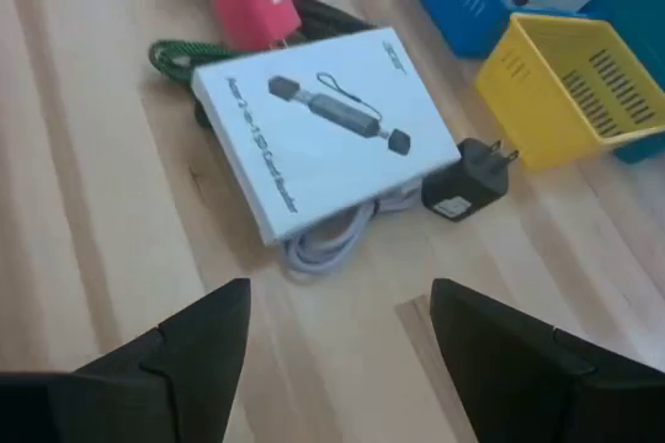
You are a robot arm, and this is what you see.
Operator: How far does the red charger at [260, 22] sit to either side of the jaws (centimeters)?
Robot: left: 3.5 cm
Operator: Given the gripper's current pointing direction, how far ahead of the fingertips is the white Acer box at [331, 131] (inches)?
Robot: 3.9 in
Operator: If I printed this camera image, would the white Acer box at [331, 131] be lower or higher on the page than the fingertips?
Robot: higher
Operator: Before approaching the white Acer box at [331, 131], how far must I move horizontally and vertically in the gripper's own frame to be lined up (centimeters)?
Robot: right: 0.2 cm, then up: 3.0 cm
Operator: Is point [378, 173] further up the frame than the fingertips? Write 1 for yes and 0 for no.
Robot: 1
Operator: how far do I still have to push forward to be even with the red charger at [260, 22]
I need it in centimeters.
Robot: 14.4 cm
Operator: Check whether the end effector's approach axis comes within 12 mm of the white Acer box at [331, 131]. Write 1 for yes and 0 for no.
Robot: 0
